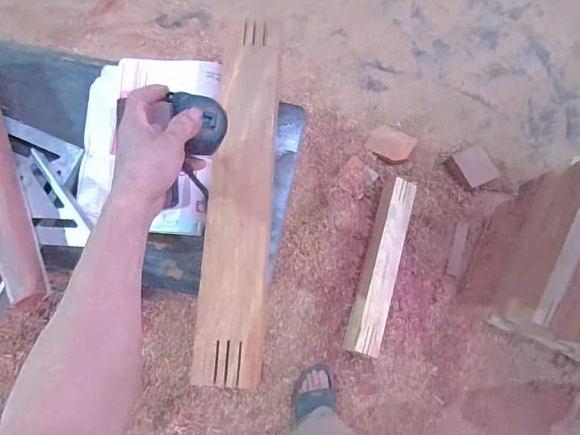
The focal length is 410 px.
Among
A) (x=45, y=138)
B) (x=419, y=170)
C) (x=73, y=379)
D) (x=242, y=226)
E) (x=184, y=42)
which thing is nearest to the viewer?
(x=73, y=379)

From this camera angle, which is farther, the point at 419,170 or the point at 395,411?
the point at 419,170

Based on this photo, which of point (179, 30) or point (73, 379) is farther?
point (179, 30)

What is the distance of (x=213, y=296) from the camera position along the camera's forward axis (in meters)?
0.49

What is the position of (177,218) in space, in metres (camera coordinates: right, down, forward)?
(-0.156, 0.001, 0.565)

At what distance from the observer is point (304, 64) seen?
1475mm

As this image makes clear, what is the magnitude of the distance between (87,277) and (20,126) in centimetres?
39.1

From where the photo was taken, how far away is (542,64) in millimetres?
1471

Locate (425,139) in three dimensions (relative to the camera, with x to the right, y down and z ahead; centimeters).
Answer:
(46.9, -26.8, 140.9)

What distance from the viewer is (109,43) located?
4.766 ft

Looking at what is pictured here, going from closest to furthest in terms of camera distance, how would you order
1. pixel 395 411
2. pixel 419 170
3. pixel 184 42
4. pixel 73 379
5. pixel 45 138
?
1. pixel 73 379
2. pixel 45 138
3. pixel 395 411
4. pixel 419 170
5. pixel 184 42

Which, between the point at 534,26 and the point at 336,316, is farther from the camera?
the point at 534,26

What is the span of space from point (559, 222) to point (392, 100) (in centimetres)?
65.4

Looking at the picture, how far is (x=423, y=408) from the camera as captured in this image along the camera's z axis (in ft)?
3.95

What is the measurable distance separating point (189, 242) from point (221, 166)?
126mm

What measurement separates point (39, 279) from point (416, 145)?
1.20 m

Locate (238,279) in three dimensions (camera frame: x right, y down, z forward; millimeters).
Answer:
(-62, 75, 496)

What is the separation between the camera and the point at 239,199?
51.6 centimetres

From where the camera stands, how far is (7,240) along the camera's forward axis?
0.51 metres

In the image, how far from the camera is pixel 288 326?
1.22 metres

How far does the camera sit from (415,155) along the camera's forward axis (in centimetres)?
138.6

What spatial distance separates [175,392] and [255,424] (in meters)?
0.25

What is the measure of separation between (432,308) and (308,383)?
44.5 cm
